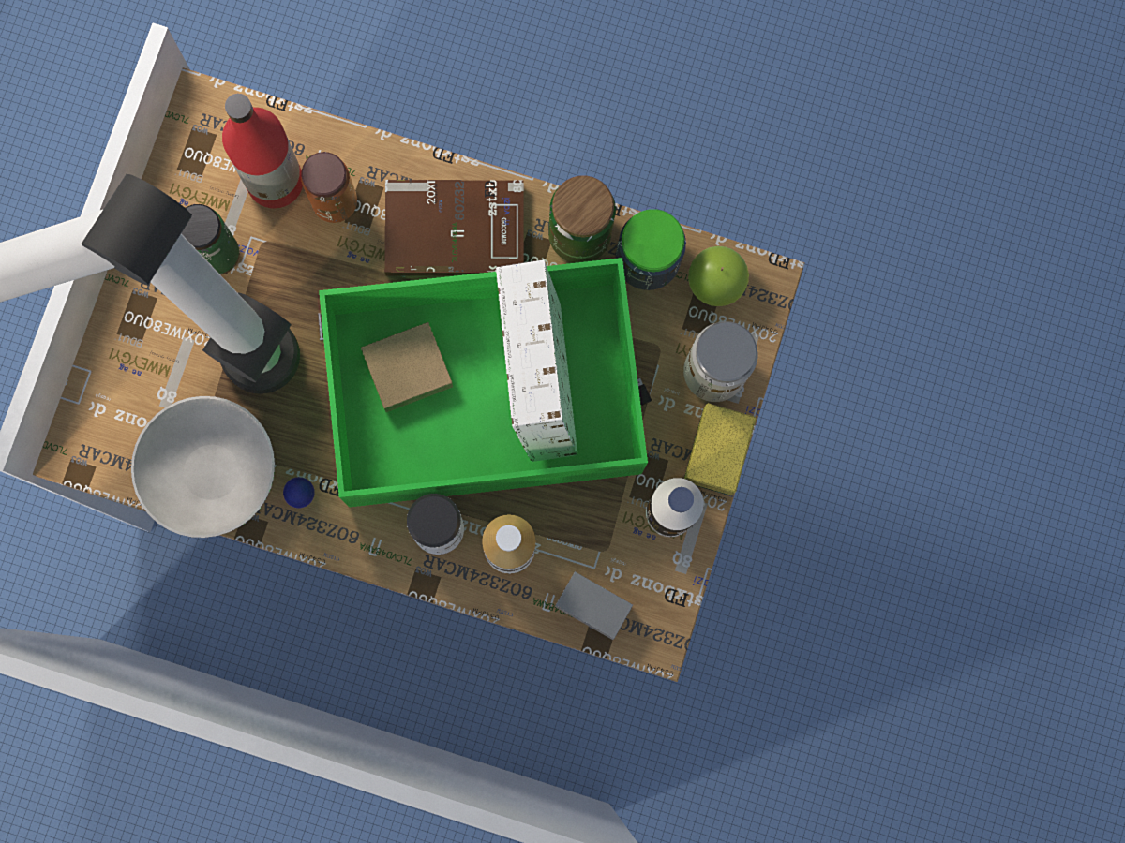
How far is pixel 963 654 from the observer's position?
2.97 metres

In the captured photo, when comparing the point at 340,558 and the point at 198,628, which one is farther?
the point at 198,628

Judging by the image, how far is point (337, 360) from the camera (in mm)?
2240

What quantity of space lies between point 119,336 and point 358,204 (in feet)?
1.17

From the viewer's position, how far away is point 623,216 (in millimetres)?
2316

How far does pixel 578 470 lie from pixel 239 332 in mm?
442

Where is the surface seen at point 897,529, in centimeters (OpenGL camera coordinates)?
(57.6, -18.6, -300.0)

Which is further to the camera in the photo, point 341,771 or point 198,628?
point 198,628

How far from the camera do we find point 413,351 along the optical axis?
224.5 cm

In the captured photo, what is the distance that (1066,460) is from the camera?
302.5 centimetres

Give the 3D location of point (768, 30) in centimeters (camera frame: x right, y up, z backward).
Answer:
(36.9, 70.2, -313.1)

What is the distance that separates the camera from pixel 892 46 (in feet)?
10.28

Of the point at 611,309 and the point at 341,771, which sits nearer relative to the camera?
the point at 341,771

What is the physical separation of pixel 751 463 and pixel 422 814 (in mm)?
815

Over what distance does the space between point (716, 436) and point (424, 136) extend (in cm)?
109.5

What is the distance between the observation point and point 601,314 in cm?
229.1

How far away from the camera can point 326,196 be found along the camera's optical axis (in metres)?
2.19
